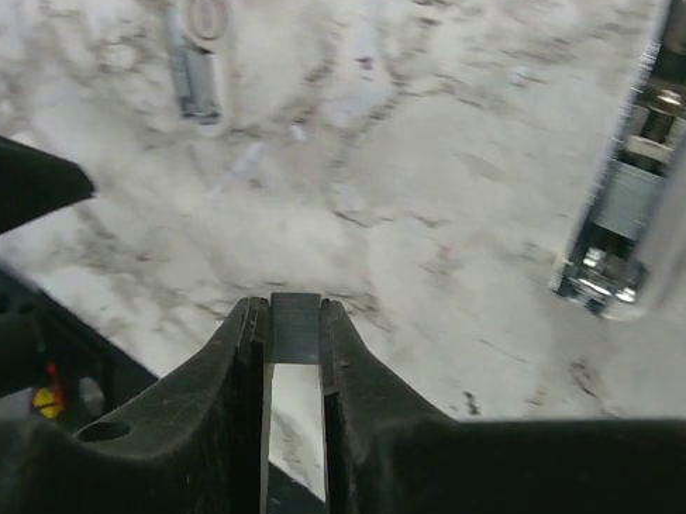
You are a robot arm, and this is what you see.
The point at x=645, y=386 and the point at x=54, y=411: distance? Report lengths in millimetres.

~442 millimetres

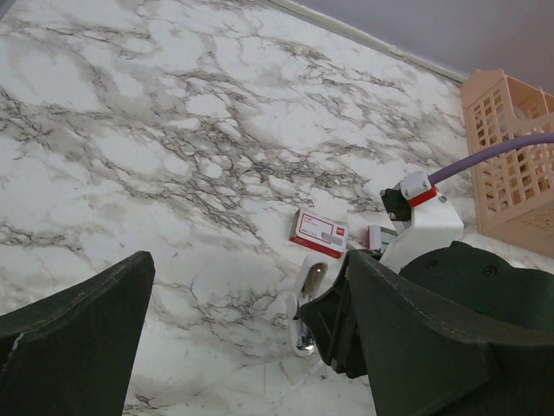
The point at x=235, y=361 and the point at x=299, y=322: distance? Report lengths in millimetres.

~79 millimetres

